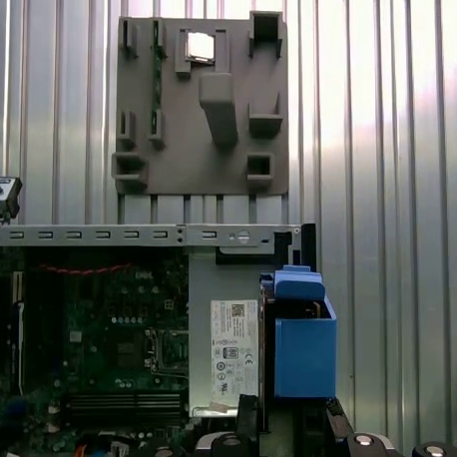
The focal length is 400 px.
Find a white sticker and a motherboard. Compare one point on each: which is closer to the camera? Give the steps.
White sticker: at (234, 318), depth ≈ 31.8 cm
Motherboard: at (86, 364), depth ≈ 44.8 cm
Depths: 31.8 < 44.8
Closer: white sticker
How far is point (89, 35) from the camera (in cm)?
47.9
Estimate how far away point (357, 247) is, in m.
0.484
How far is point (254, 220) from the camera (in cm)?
47.9
